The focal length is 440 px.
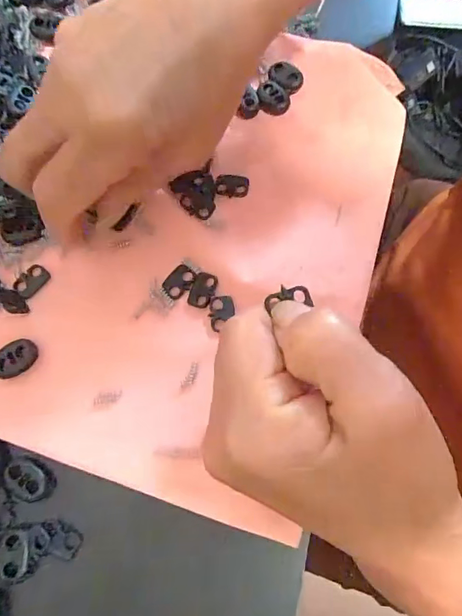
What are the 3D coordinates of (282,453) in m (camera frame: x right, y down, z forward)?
(0.015, 0.041, 0.124)

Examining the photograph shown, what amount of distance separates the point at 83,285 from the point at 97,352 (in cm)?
3.6

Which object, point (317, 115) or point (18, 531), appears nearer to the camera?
point (18, 531)

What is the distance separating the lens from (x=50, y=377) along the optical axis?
207mm

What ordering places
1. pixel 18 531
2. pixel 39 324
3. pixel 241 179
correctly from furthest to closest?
pixel 241 179 > pixel 39 324 > pixel 18 531

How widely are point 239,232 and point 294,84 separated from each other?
0.321 ft

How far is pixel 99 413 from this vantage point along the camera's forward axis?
0.666 feet

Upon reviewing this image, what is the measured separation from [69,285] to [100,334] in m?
0.03

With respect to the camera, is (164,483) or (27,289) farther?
(27,289)

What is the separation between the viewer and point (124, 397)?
206 mm

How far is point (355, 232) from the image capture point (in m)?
0.23

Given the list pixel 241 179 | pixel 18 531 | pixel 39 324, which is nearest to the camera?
pixel 18 531

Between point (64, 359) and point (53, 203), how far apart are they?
0.07m

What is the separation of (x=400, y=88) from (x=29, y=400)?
25.7cm

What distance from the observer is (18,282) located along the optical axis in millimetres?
223

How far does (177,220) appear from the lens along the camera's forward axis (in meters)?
0.23

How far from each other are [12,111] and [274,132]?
0.14m

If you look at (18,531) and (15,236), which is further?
(15,236)

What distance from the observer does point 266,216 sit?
23.1cm

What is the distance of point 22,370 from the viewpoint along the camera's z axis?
0.21 metres

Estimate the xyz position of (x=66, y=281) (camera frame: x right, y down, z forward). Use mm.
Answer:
(-84, -13, 222)

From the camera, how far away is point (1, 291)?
21.9cm

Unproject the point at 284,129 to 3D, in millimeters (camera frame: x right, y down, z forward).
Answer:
(30, -102, 251)
